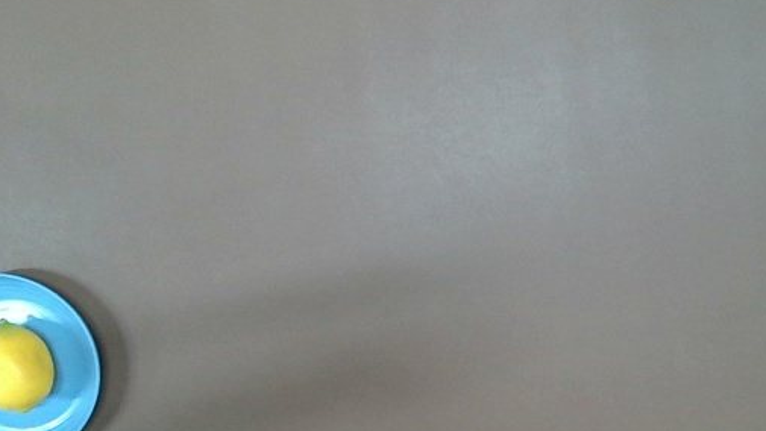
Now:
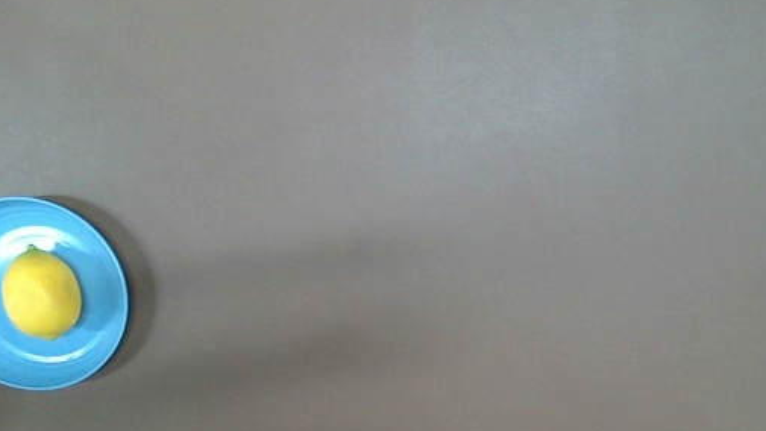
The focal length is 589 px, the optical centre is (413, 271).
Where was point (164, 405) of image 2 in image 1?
out of view
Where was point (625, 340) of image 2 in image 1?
[598, 374]
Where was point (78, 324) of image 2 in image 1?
[51, 394]
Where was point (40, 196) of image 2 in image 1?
[9, 271]
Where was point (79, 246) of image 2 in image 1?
[50, 317]
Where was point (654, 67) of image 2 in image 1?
[600, 105]
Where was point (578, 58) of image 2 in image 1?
[525, 102]
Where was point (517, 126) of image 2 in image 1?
[472, 171]
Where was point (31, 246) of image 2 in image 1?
[2, 320]
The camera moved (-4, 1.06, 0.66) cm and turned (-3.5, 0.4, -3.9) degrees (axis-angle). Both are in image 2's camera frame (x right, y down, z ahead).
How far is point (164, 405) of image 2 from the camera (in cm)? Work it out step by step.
Same point in image 1: out of view, so can't triangulate
Depth ~ 63.0 cm
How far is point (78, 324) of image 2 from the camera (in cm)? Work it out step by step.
Same point in image 1: (51, 394)
Lens distortion: small
Without the rotation = (51, 394) rotated by (3.5, -0.4, 3.9) degrees = (43, 333)
Parallax in x = 43 - 78 = -35 px
Pixels from centre = 43 - 413 = -370 px
Depth = (focal length * move right - pixels from centre * move ahead) / parallax = (589 * (-4) - (-370) * 0.66) / (-35) = (-2356 - (-244.2)) / (-35) = -2111.8 / (-35) = 60.3 cm
